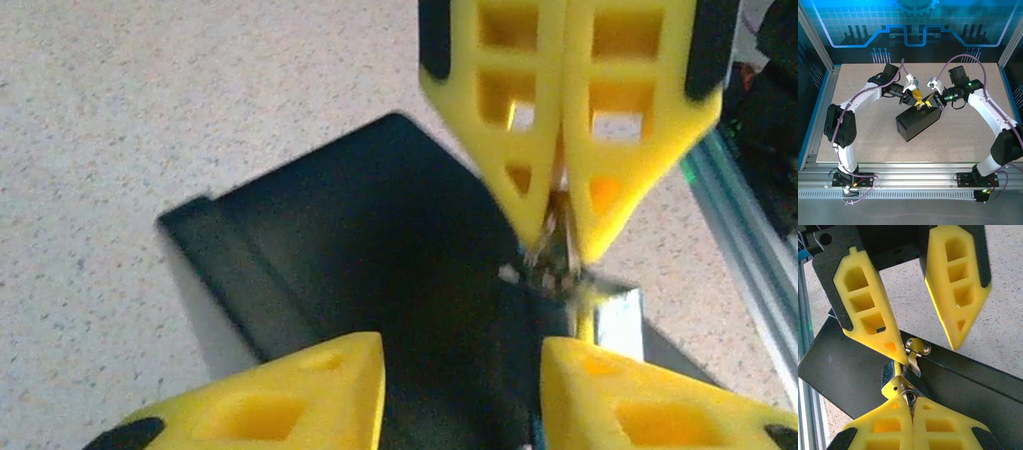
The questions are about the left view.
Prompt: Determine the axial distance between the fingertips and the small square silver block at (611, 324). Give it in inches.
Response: 0.3 inches

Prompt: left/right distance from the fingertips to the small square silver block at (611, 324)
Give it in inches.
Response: Right by 1.1 inches

